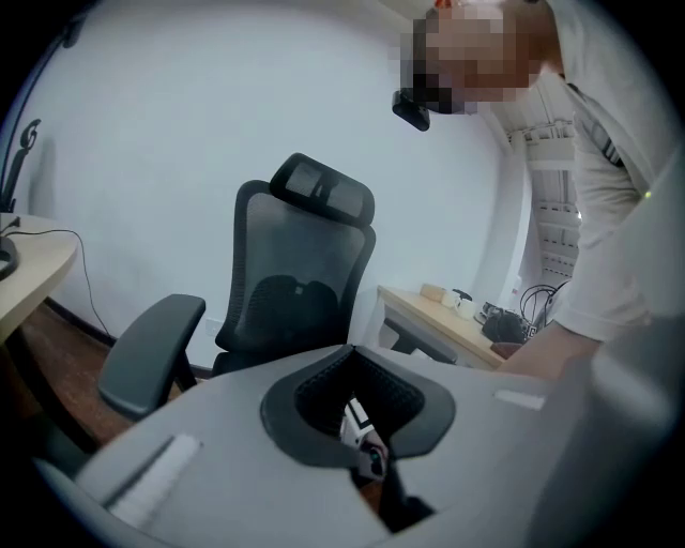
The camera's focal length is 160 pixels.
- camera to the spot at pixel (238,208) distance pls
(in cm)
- Somewhere near 34.6 centimeters.
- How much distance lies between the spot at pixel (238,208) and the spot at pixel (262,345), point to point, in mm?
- approx 389 millimeters
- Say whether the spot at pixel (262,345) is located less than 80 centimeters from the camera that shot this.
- yes
